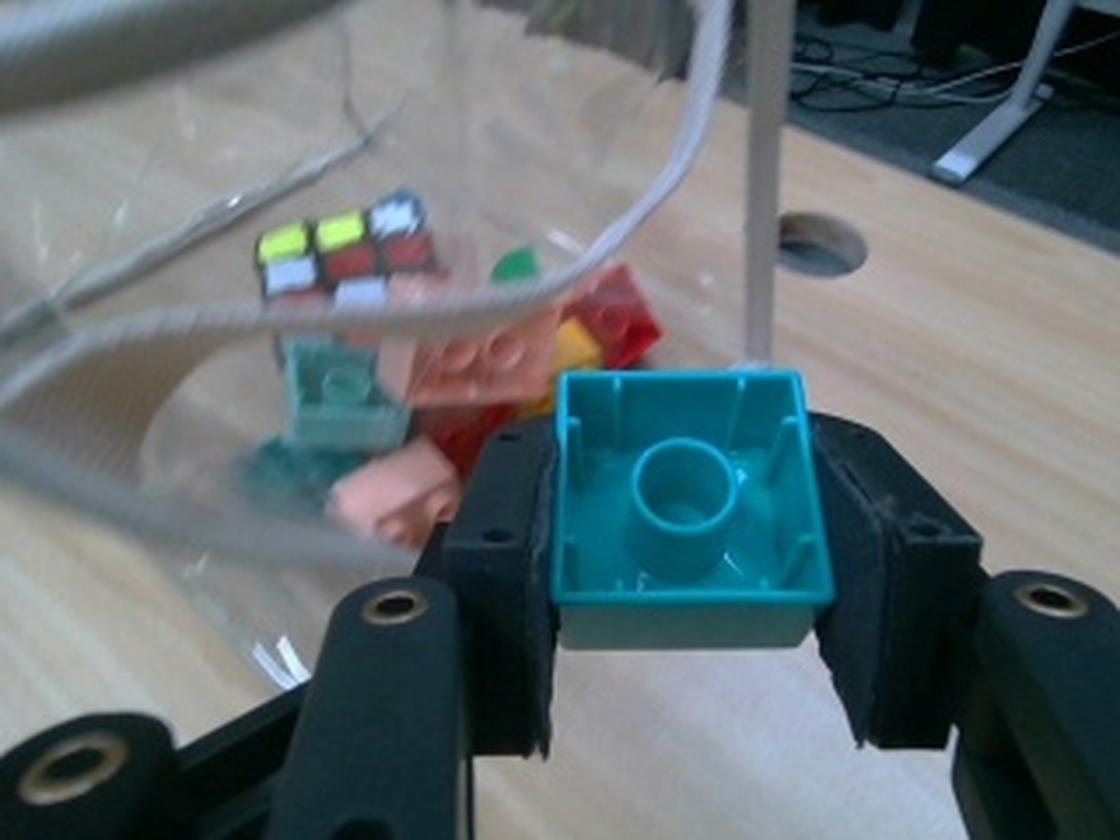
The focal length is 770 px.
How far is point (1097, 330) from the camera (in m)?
0.32
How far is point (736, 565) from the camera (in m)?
0.09
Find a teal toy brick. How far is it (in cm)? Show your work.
Pixel: (344, 418)
Opposite edges: (288, 397), (390, 397)
Size in pixels = 390 − 288 = 102 px
Physical size ≈ 2.7 cm
Depth = focal length × physical size ÷ size in pixels = 770 × 2.7 ÷ 102 = 20.4 cm
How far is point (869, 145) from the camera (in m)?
1.60
